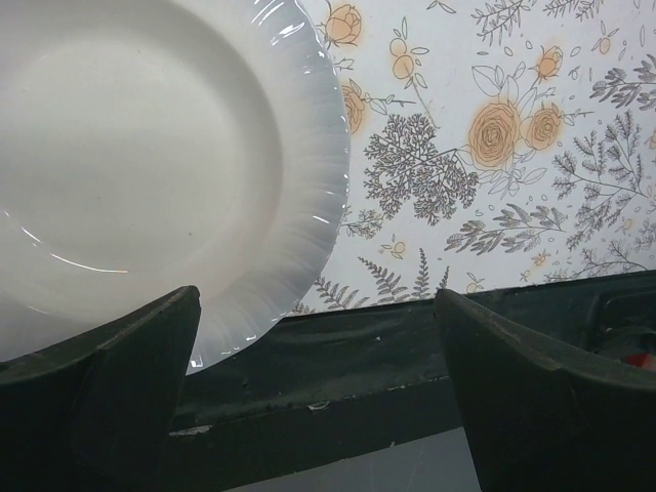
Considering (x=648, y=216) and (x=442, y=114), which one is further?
(x=648, y=216)

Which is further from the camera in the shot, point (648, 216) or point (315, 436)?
point (648, 216)

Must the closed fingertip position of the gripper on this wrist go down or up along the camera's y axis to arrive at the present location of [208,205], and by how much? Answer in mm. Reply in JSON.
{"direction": "up", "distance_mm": 38}

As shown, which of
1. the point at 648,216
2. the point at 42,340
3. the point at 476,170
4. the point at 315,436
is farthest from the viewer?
the point at 648,216

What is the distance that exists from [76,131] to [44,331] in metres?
0.082

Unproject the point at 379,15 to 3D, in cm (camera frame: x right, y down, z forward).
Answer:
(3.0, -11.6, 19.7)

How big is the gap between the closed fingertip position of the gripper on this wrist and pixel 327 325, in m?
0.104

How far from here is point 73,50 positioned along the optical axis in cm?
14.7

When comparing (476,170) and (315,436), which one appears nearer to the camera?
(476,170)

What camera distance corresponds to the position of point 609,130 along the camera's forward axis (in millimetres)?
283

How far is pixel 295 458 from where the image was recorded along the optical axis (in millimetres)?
273

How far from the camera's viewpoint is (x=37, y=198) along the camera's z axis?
0.519 feet

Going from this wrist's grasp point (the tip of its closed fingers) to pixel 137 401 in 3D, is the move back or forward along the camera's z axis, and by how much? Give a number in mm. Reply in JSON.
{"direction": "back", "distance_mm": 49}

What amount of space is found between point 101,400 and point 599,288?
386mm

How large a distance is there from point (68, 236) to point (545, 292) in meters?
0.326

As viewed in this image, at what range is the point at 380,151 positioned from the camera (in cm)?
22.1

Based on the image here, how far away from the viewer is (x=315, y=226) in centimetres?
18.2

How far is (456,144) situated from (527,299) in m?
0.150

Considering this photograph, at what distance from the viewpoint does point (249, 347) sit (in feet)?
0.764

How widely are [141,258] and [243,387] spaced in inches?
4.09

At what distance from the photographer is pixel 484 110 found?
0.238 metres

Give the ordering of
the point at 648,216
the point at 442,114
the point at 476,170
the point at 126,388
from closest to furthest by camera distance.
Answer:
1. the point at 126,388
2. the point at 442,114
3. the point at 476,170
4. the point at 648,216

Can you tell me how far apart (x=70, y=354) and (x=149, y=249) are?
10.4 cm

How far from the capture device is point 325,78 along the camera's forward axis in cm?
16.0

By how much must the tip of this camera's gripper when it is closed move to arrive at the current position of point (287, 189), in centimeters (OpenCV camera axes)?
(-1.3, -4.5, 2.8)

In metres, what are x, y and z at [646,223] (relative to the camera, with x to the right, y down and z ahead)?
(0.276, -0.022, 0.336)

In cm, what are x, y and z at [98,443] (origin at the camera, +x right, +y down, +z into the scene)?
(-4.6, 4.0, 8.3)
